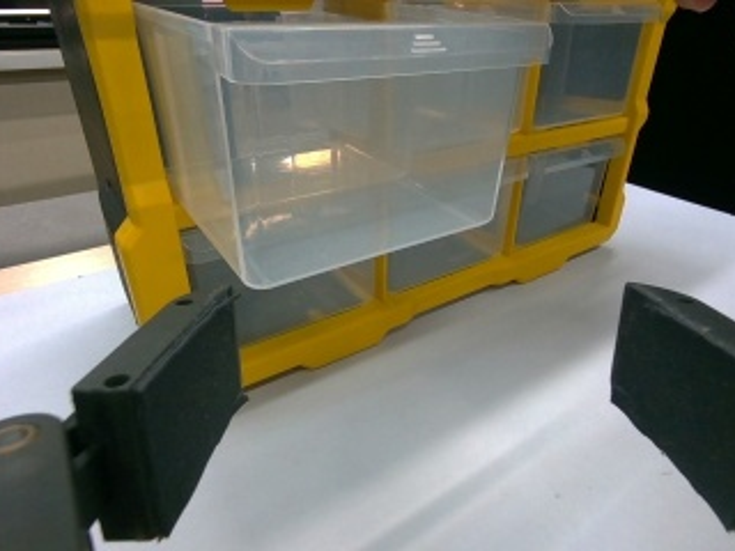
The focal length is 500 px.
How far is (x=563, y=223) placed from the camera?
419 mm

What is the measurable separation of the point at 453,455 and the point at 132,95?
0.222 m

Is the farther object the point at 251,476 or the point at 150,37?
the point at 251,476

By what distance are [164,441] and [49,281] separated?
41.0cm

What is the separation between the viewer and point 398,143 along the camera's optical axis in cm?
18.2

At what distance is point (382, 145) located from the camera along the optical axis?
0.180 m

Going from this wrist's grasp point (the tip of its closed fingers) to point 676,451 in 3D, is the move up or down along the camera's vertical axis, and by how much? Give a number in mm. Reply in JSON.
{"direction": "down", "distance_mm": 23}

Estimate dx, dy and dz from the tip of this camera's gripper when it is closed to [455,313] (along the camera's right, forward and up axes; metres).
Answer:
(0.052, 0.255, -0.021)

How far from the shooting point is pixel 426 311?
1.212 feet

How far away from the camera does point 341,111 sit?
0.541ft

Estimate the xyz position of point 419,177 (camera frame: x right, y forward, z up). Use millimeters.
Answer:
(20, 193, 38)

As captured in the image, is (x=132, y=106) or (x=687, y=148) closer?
(x=132, y=106)

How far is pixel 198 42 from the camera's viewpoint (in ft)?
0.471

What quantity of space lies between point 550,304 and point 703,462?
12.29 inches

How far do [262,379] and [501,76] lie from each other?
8.45 inches

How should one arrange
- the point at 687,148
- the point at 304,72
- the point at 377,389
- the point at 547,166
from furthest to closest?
the point at 687,148 → the point at 547,166 → the point at 377,389 → the point at 304,72

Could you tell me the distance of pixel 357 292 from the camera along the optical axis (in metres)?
0.327

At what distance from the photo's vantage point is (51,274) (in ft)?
1.396

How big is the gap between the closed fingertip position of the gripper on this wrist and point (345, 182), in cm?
8.0

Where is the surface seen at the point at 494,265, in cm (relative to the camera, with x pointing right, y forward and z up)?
(9.8, 37.8, 0.8)

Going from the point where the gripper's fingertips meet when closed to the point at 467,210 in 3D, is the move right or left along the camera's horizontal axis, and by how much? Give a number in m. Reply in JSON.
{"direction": "right", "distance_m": 0.029}

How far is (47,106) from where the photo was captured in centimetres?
90.3

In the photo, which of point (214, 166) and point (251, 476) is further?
point (251, 476)

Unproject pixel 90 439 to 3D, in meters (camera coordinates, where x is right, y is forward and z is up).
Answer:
(-0.036, 0.067, -0.022)

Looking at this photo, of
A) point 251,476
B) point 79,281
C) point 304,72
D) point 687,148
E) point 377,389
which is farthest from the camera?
point 687,148

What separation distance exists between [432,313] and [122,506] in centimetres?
31.0

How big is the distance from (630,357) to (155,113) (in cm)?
20.0
